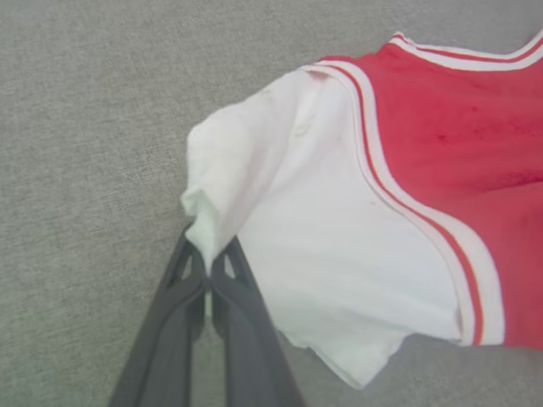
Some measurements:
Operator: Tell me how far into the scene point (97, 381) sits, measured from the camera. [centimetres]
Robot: 12.7 centimetres from the camera.
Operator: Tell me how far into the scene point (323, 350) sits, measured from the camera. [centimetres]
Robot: 14.6 centimetres from the camera.
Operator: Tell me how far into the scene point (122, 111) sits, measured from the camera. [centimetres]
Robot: 18.0 centimetres from the camera.
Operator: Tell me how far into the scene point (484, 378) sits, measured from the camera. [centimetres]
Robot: 17.0 centimetres from the camera.
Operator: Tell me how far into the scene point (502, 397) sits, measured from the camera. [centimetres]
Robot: 16.9 centimetres from the camera.
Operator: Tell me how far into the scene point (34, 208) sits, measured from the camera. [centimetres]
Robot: 14.7 centimetres from the camera.
